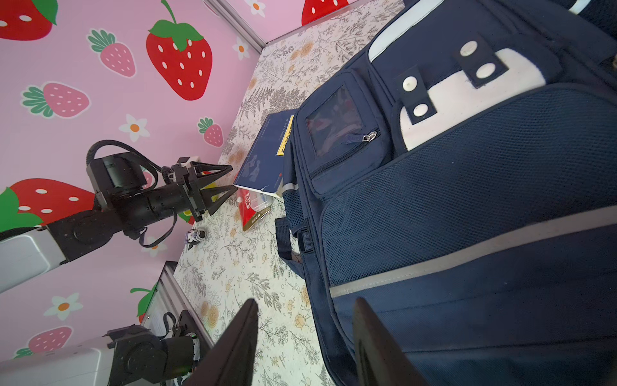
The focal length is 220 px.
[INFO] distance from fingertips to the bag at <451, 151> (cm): 17.9
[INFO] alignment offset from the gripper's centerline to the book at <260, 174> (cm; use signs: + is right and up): (-8.6, -8.9)
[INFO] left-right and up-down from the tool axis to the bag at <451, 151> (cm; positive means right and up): (13.0, 2.9)
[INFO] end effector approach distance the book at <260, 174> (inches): 13.6
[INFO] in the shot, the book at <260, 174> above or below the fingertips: above
